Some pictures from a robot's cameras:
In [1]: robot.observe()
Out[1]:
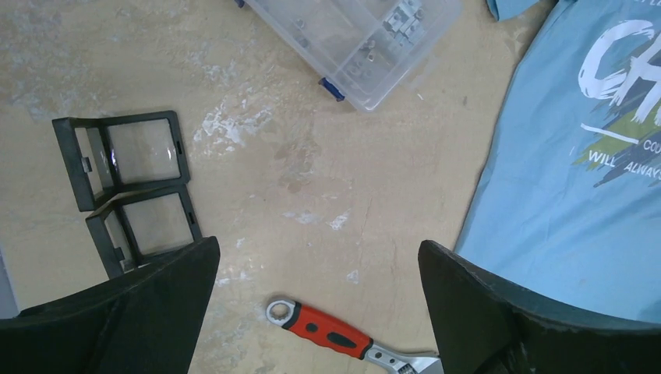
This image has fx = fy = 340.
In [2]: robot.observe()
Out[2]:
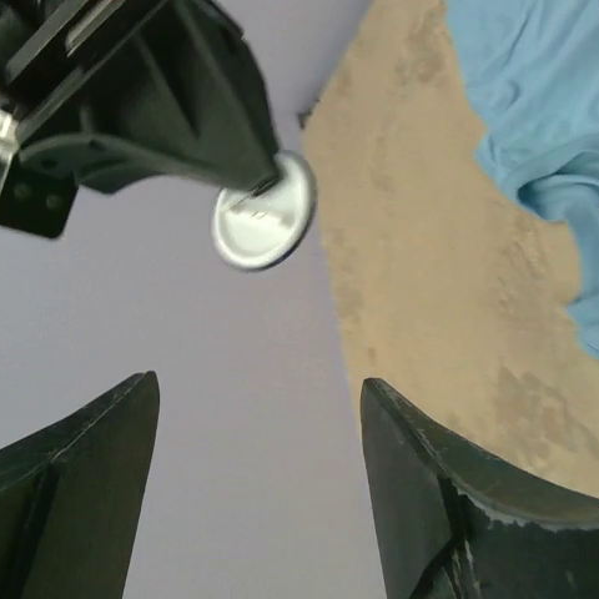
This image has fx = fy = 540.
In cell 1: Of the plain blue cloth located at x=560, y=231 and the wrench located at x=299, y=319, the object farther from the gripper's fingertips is the plain blue cloth.
